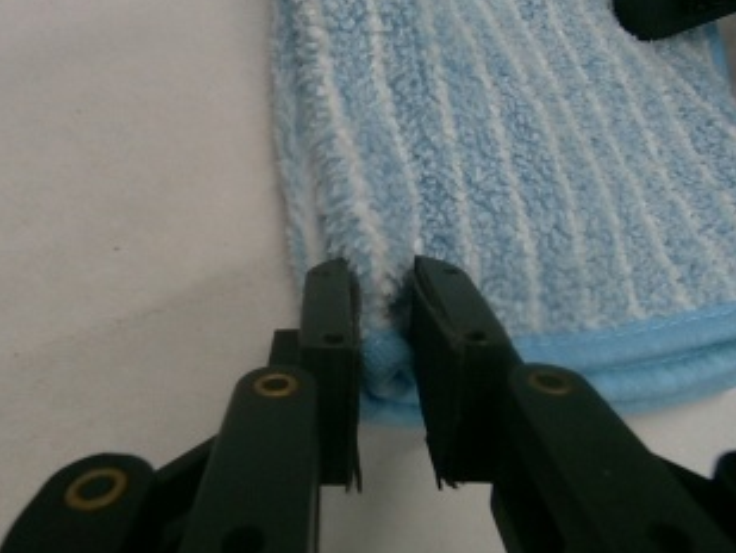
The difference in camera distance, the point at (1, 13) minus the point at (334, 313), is 0.037 m.
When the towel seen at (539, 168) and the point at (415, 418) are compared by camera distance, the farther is the towel seen at (539, 168).
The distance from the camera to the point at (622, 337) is 0.104 m.
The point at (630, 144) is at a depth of 0.150 m.
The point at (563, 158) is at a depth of 0.140 m.
